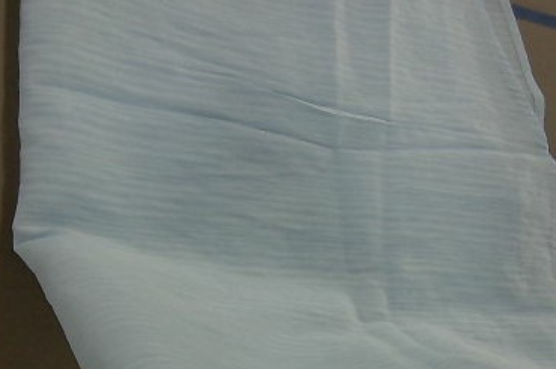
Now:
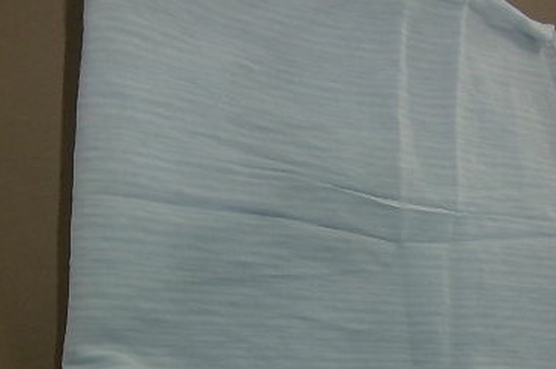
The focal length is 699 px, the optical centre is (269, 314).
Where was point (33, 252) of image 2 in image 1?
out of view
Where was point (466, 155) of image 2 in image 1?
[399, 67]
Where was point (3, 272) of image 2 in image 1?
out of view
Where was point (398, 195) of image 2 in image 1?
[334, 103]
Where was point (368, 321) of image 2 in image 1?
[305, 221]
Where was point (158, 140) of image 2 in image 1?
[101, 38]
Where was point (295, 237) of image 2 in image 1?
[235, 138]
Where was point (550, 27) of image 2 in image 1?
out of view
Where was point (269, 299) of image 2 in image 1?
[210, 195]
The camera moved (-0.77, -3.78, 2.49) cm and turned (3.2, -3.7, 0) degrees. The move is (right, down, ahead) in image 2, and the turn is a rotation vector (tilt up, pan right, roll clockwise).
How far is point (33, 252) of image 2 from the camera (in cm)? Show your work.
Same point in image 1: out of view, so can't triangulate
Depth by eye ~ 35.4 cm
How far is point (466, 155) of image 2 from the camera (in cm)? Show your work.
Same point in image 1: (399, 67)
Lens distortion: small
With the camera's turn undone = (399, 67) rotated by (-3.2, 3.7, 0) degrees = (444, 107)
Parallax in y = 107 - 155 = -48 px
Pixels from centre = 107 - 314 = -207 px
Depth = (focal length * move down - pixels from centre * move ahead) / parallax = (699 * (-3.78) - (-207) * 2.49) / (-48) = (-2642.22 - (-515.43)) / (-48) = -2126.79 / (-48) = 44.3 cm
